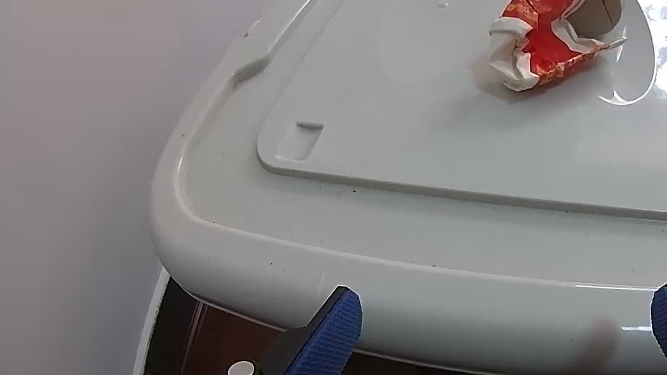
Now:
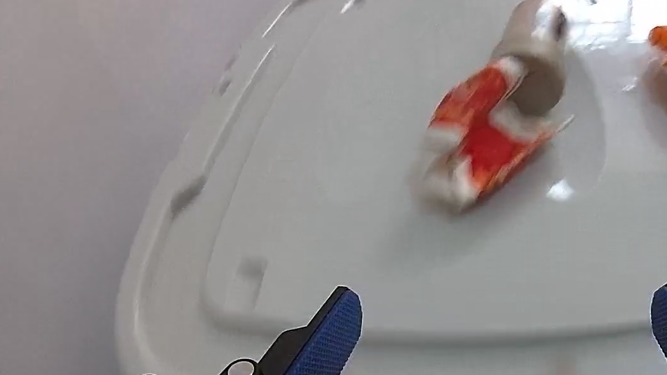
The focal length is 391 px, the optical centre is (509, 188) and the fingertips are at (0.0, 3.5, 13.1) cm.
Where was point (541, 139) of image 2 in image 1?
[597, 51]
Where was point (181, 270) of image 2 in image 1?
[235, 129]
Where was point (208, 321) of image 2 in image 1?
[256, 168]
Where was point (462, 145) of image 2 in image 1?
[525, 42]
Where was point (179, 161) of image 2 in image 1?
[246, 41]
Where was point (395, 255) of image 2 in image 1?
[452, 123]
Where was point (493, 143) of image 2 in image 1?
[553, 47]
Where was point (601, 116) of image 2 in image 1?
[652, 47]
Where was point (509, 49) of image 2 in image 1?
out of view
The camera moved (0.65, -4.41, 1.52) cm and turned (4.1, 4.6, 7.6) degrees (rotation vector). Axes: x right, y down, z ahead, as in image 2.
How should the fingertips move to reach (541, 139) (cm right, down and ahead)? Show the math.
Same point in image 1: (597, 51)
Lens distortion: too large to triangulate
Depth ≈ 20.9 cm
Right of the camera = (x − centre x) × depth ÷ focal length = (541 − 509) × 20.9 ÷ 391 = 1.7 cm
Down from the camera = (y − centre y) × depth ÷ focal length = (139 − 188) × 20.9 ÷ 391 = -2.6 cm
Offset = (right, down, depth) − fingertips = (1.7, -2.6, 20.9) − (0.0, 3.5, 13.1) = (1.7, -6.1, 7.8) cm
Between the fingers? no
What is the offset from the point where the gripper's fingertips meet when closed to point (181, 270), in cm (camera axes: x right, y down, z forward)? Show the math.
Same point in image 1: (235, 129)
Lens distortion: too large to triangulate
Depth ≈ 15.7 cm
Right of the camera ≈ -18.3 cm
Down from the camera ≈ 4.6 cm
Offset = (right, down, depth) − fingertips = (-18.3, 4.6, 15.7) − (0.0, 3.5, 13.1) = (-18.3, 1.1, 2.6) cm
Between the fingers? no
